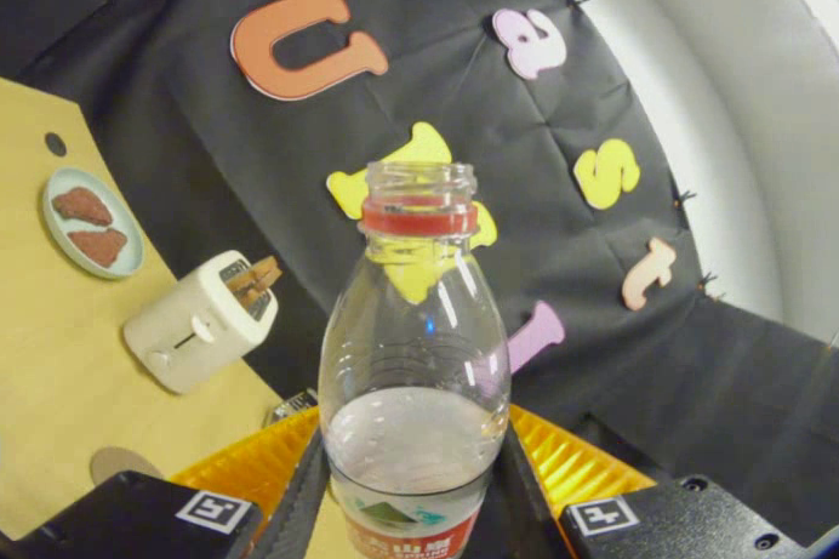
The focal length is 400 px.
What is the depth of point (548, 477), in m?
0.09
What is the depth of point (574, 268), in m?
1.05
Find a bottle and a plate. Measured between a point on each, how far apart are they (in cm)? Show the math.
Bottle: pixel (411, 371), depth: about 9.8 cm
Plate: pixel (115, 272), depth: about 45.0 cm
Gap in the image plane: about 42.8 cm
Depth gap = 45.0 - 9.8 = 35.2 cm
Straight-line distance = sqrt(gap in the image plane^2 + depth gap^2) = sqrt(42.8^2 + 35.2^2) = 55.4 cm
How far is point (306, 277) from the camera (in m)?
0.79
